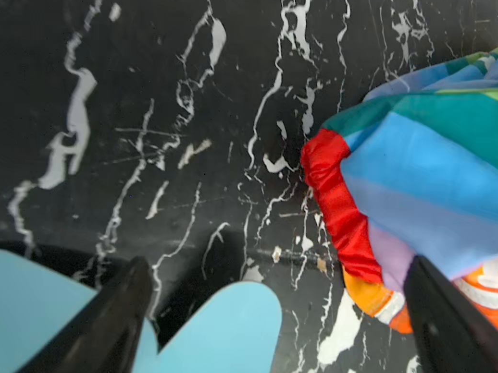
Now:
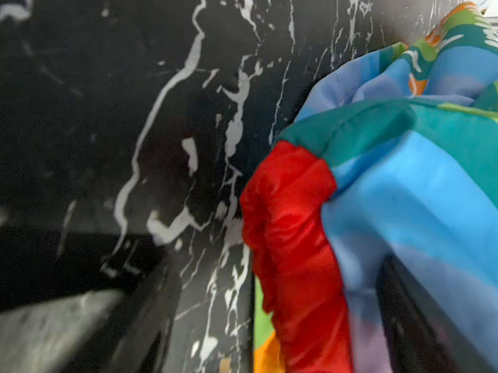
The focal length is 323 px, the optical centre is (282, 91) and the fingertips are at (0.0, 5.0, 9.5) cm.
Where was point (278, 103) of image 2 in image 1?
[338, 104]
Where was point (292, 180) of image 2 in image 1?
[320, 146]
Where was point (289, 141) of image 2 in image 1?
[323, 126]
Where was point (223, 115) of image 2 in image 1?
[298, 110]
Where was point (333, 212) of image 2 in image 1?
[347, 163]
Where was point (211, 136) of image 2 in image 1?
[293, 121]
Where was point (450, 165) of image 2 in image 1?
[422, 130]
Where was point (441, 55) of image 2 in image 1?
out of view
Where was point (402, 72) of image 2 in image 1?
[467, 74]
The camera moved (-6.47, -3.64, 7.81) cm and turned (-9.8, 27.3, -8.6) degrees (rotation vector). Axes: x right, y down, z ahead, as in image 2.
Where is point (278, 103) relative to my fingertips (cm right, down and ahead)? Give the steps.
Same point in image 1: (338, 104)
Lens distortion: small
Corrected for the turn = (338, 104) rotated by (9.8, -27.3, 8.6) degrees = (182, 44)
Shift in x = 182 − 278 = -96 px
Pixels from centre = 182 − 282 = -100 px
Depth = (focal length × move right − pixels from centre × move ahead) ÷ shift = (323 × (-6.47) − (-100) × 7.81) ÷ (-96) = (-2089.81 − (-781)) ÷ (-96) = -1308.81 ÷ (-96) = 13.6 cm
Right of the camera = (x − centre x) × depth ÷ focal length = (278 − 282) × 13.6 ÷ 323 = -0.2 cm
Down from the camera = (y − centre y) × depth ÷ focal length = (103 − 91) × 13.6 ÷ 323 = 0.5 cm
From the fingertips = (right, down, depth) − fingertips = (-0.2, 0.5, 13.6) − (0.0, 5.0, 9.5) = (-0.2, -4.5, 4.1) cm
Between the fingers? no
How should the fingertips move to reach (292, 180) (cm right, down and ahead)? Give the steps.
Same point in image 1: (320, 146)
Lens distortion: small
Corrected for the turn = (320, 146) rotated by (9.8, -27.3, 8.6) degrees = (156, 84)
Shift in x = 156 − 292 = -136 px
Pixels from centre = 156 − 282 = -126 px
Depth = (focal length × move right − pixels from centre × move ahead) ÷ shift = (323 × (-6.47) − (-126) × 7.81) ÷ (-136) = (-2089.81 − (-984.06)) ÷ (-136) = -1105.75 ÷ (-136) = 8.1 cm
Right of the camera ≈ 0.2 cm
Down from the camera ≈ 2.1 cm
From the fingertips = (right, down, depth) − fingertips = (0.2, 2.1, 8.1) − (0.0, 5.0, 9.5) = (0.2, -2.9, -1.4) cm
Between the fingers? no
